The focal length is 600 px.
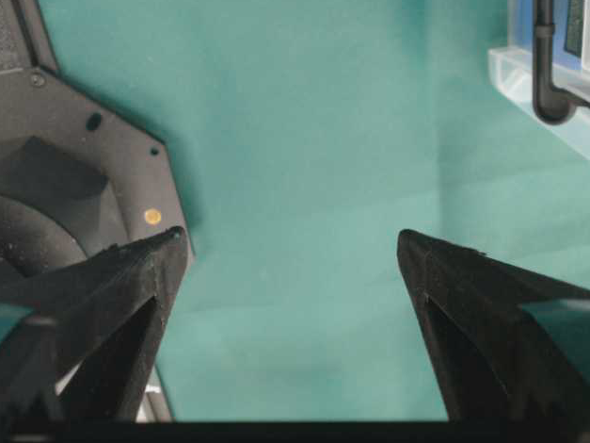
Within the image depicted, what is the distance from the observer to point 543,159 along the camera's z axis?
422mm

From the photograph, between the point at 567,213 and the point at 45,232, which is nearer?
the point at 45,232

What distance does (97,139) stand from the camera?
0.38 meters

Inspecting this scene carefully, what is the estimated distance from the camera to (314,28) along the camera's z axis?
36.8 cm

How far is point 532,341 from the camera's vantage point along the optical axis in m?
0.09

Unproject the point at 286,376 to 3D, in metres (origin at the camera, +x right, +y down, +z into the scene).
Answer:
(-0.007, 0.127, 0.491)

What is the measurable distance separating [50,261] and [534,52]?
27.6 cm

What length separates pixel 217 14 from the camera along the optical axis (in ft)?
1.18

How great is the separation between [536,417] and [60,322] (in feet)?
0.25

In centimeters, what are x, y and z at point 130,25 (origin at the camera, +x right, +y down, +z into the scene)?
(-9.9, -11.8, 35.8)

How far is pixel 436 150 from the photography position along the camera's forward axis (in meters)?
0.41

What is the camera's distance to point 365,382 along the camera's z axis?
0.50 metres

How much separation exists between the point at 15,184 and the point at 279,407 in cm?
27.9

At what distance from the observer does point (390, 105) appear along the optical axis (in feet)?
1.29

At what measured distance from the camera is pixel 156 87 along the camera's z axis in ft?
1.23

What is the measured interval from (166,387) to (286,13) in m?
0.31

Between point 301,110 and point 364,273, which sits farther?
point 364,273

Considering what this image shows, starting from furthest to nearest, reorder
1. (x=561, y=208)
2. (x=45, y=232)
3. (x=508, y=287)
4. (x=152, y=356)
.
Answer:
(x=561, y=208) → (x=45, y=232) → (x=152, y=356) → (x=508, y=287)

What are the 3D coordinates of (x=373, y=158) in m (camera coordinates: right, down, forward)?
(0.053, -0.043, 0.410)

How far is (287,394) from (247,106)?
247 mm

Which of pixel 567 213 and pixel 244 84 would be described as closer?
pixel 244 84

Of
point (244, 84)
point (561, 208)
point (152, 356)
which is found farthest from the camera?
point (561, 208)

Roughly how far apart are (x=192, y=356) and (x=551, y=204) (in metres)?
0.30
